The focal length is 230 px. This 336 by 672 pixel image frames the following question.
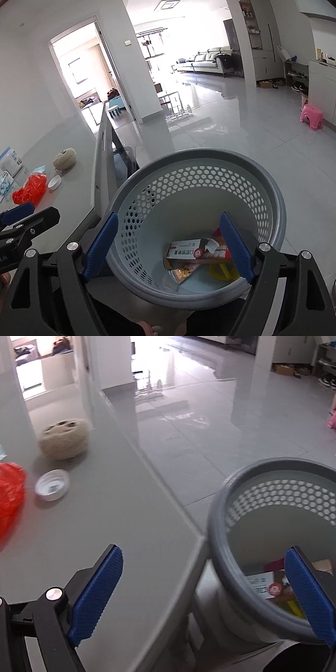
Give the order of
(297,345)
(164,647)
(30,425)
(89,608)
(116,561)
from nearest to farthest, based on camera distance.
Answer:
(89,608), (116,561), (164,647), (30,425), (297,345)

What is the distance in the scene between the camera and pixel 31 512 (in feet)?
0.740

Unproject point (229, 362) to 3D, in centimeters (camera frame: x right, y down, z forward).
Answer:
(87.3, -215.6, 294.8)

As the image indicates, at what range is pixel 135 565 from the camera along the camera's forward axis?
185 millimetres

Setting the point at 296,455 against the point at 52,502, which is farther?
the point at 296,455

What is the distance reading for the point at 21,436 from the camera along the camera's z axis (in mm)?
335

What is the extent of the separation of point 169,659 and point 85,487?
0.739 meters

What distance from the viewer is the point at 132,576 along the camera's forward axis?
17.9 centimetres

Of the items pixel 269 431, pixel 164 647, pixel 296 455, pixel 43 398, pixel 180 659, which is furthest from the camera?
pixel 269 431

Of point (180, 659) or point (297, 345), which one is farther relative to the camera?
point (297, 345)

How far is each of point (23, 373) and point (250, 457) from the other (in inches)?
53.84

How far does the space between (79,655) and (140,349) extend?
455.2cm

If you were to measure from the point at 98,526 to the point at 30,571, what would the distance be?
0.268 ft

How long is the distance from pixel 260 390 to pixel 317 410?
0.674 metres

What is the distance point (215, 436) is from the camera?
1595 millimetres

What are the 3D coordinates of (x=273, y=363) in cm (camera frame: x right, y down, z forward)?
(151.5, -211.6, 272.7)

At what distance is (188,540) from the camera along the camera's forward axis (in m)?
0.199

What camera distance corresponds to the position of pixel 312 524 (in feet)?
1.093

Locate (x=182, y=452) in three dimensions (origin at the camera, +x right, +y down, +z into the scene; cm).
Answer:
(8.9, -32.8, 146.8)

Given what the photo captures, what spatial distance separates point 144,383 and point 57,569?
2.563 meters

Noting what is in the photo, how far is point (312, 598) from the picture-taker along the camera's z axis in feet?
0.237

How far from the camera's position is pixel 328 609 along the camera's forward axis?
59 mm

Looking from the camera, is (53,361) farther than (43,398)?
Yes
